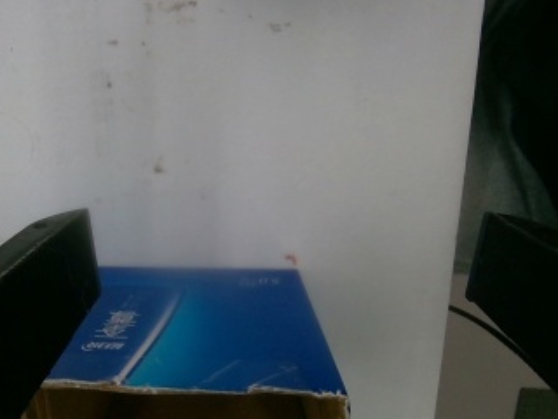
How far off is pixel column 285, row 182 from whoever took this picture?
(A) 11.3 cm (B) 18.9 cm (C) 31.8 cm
C
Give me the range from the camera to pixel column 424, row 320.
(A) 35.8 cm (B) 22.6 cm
A
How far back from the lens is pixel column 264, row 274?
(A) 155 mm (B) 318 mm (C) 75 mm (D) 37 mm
B
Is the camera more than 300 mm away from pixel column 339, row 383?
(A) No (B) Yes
A
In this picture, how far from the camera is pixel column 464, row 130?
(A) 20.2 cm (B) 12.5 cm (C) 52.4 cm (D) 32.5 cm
D
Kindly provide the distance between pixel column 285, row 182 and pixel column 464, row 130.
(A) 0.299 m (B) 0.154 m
B
